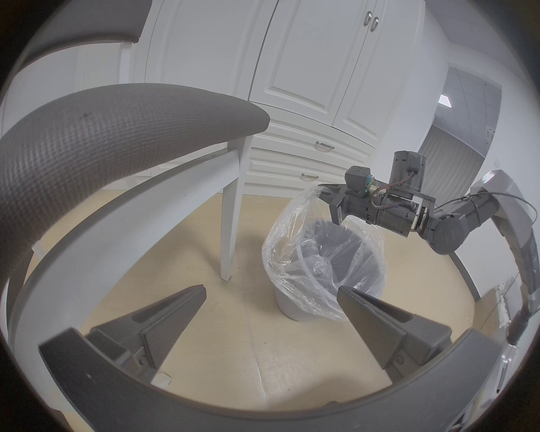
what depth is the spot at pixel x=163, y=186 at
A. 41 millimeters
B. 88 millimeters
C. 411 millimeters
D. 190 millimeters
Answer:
B
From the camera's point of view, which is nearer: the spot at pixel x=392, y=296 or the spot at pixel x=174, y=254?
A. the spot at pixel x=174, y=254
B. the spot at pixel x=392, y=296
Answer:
A
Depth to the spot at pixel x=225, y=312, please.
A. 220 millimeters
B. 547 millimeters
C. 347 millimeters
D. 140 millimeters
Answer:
C
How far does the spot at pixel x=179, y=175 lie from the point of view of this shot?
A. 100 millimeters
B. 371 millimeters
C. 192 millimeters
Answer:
A
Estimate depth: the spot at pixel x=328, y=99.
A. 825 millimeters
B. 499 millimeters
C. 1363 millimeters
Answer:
B
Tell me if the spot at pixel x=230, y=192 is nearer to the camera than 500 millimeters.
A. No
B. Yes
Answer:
B
